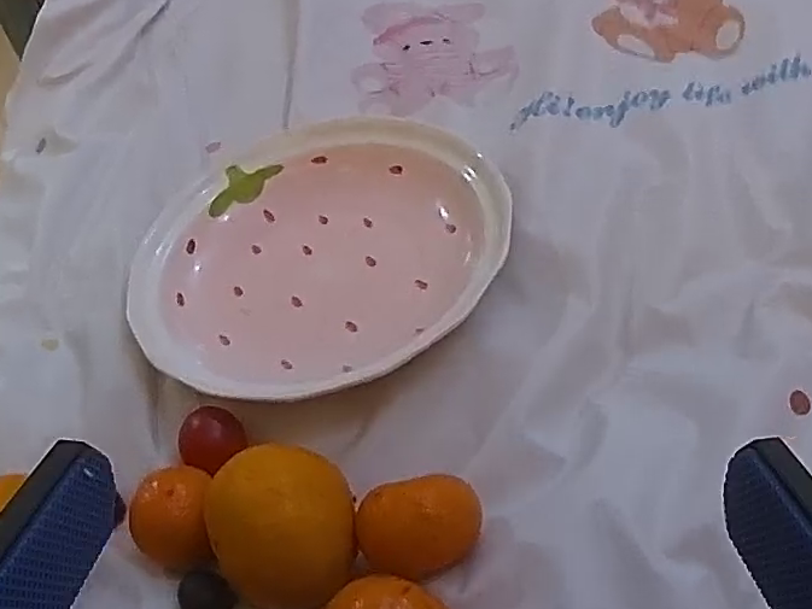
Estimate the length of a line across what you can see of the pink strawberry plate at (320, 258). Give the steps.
Actual size: about 19.8 cm
Edges: (156, 368), (481, 155)
Size in pixels = sqrt((481 - 156)^2 + (368 - 155)^2) = 389 px
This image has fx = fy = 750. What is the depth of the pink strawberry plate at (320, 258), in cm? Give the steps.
Distance from the camera = focal length * actual size / size in pixels = 750 * 19.8 / 389 = 38.2 cm
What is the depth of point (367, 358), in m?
0.331
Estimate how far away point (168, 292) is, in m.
0.377
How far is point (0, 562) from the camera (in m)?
0.076
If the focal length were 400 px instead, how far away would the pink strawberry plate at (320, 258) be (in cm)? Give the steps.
Distance from the camera = focal length * actual size / size in pixels = 400 * 19.8 / 389 = 20.4 cm
